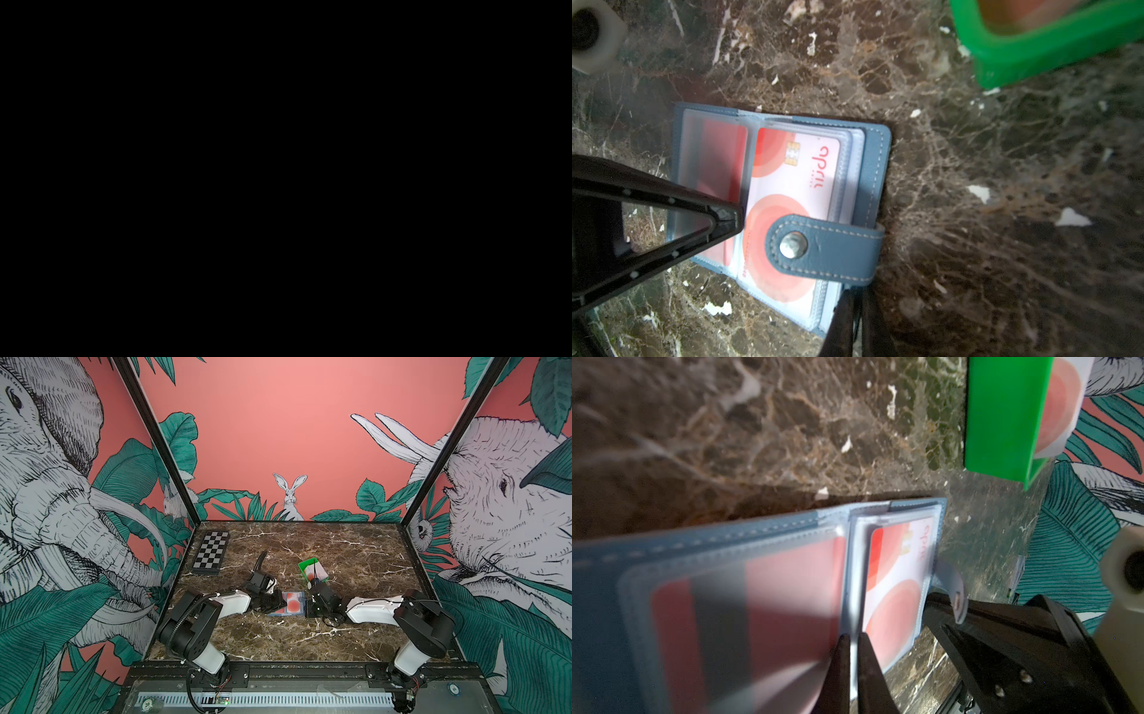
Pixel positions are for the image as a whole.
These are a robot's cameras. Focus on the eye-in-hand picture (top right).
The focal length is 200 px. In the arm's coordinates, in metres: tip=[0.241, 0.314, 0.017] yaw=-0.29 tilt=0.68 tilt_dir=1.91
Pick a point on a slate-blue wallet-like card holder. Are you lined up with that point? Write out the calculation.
Slate-blue wallet-like card holder: at (870, 173)
Spot straight below the gripper: (856, 298)
Error right in the picture ~ 0.007 m
Error up in the picture ~ 0.055 m
Picture right, in the arm's axes = (cos(yaw), sin(yaw)) = (cos(-0.29), sin(-0.29)) = (0.958, -0.286)
Picture up, in the arm's axes = (-sin(yaw), cos(yaw)) = (0.286, 0.958)
Move = error right * picture right + error up * picture up = 0.007 * (0.958, -0.286) + 0.055 * (0.286, 0.958) = (0.022, 0.051) m
Goal = tip + move = (0.241, 0.314) + (0.022, 0.051) = (0.263, 0.365) m
Distance to move = sqrt(0.022**2 + 0.051**2) = 0.056 m
Lined up (within 0.02 m)? 0.056 >= 0.02, so no
